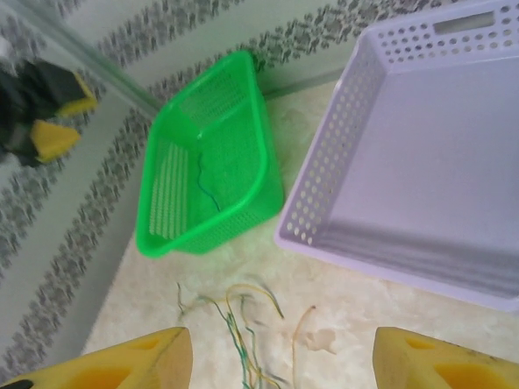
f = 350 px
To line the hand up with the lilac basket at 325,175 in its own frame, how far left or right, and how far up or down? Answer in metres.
Move the gripper 0.060 metres right and 0.079 metres down.

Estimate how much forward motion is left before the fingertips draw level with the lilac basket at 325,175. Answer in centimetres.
Roughly 36.1 centimetres ahead of the tips.

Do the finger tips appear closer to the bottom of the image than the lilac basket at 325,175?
Yes.

